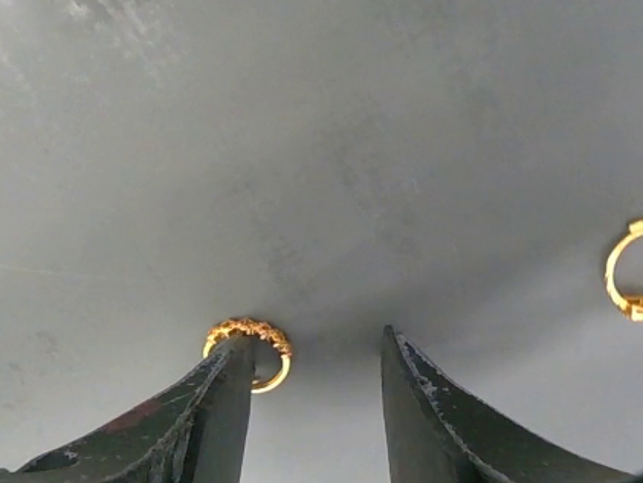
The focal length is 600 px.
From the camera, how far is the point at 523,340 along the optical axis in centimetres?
15.2

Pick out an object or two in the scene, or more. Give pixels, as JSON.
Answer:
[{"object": "textured gold ring", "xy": [269, 332]}]

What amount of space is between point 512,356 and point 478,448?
0.081 m

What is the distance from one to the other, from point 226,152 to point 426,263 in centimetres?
5.3

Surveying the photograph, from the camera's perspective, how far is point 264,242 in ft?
0.458

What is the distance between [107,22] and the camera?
0.119 meters

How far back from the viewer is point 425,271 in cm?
14.4

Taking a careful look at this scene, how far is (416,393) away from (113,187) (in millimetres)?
80

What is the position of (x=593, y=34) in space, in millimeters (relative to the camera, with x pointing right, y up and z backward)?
(55, 42, -122)

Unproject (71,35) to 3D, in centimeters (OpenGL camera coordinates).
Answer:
(-5.0, 4.1, -12.0)

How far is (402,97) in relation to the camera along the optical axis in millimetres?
127

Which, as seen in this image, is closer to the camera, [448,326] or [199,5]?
[199,5]

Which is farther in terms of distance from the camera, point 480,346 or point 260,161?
point 480,346

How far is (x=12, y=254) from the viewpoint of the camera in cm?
14.0

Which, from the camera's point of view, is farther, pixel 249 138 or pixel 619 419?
pixel 619 419

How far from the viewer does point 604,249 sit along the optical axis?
0.467 feet

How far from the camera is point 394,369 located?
123 mm

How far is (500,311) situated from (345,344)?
0.040 metres
